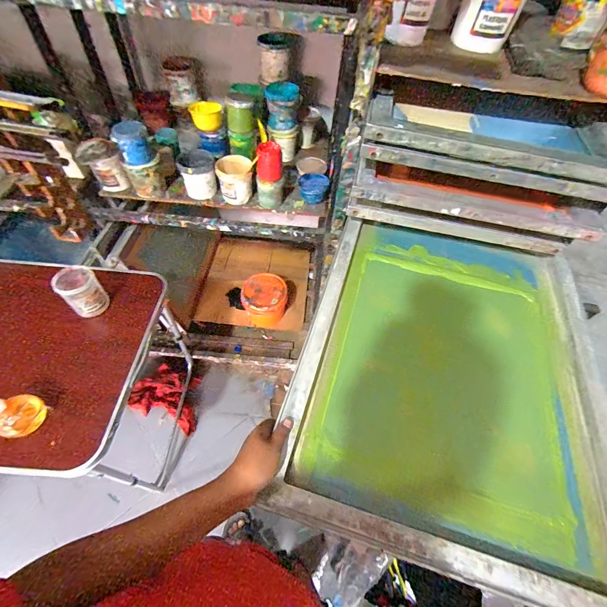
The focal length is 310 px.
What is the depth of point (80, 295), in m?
0.85
